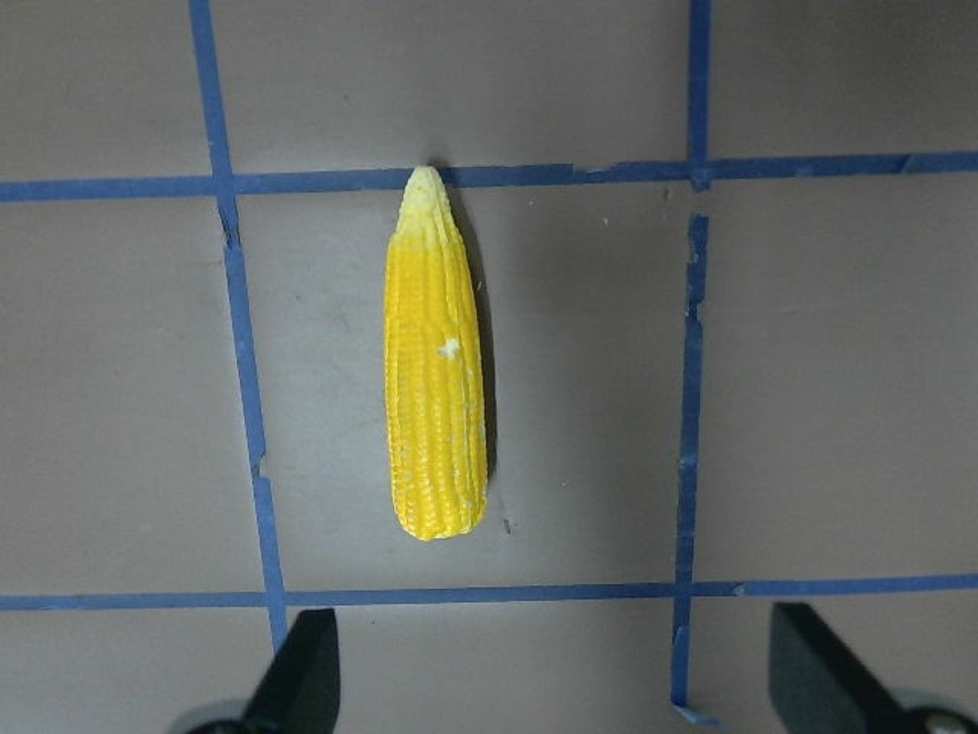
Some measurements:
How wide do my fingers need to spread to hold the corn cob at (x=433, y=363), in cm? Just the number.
4.5

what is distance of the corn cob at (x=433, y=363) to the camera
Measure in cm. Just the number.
33.9

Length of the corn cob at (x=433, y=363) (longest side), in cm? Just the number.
18.3

